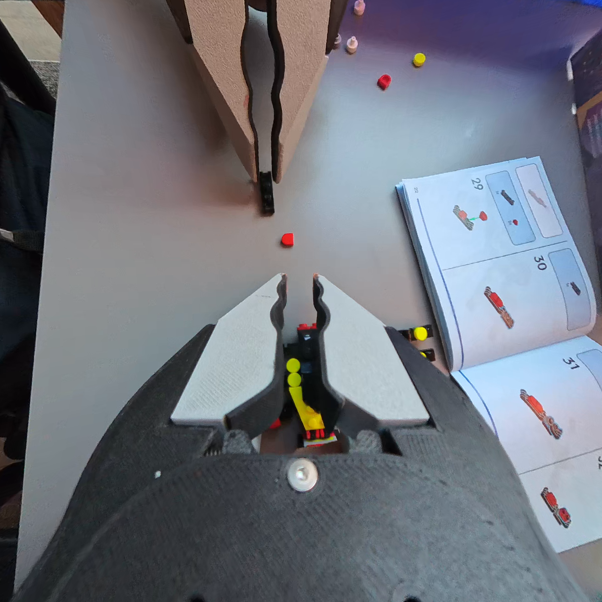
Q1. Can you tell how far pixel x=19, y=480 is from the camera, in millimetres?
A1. around 332 mm

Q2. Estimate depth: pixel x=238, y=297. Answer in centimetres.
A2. around 16.6 cm

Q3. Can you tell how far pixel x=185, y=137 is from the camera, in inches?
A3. around 6.8 in

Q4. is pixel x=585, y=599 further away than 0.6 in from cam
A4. yes

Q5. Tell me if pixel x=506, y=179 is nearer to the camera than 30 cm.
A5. yes

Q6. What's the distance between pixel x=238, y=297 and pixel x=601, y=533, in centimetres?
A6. around 28.5 cm

